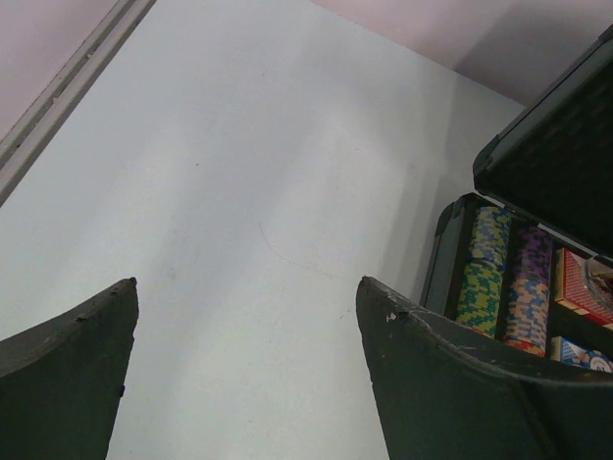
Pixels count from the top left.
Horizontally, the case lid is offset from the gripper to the right.
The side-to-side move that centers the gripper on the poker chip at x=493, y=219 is 261 millimetres right.
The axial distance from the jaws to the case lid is 236 millimetres.
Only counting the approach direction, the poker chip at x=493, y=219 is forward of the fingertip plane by 218 millimetres.
